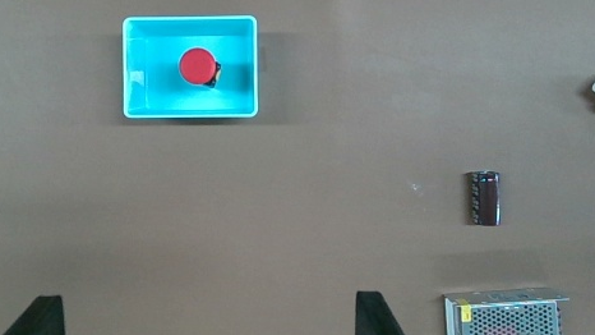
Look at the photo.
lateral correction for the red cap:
left
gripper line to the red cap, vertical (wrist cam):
up: 8.4 centimeters
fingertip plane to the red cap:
36.4 centimeters
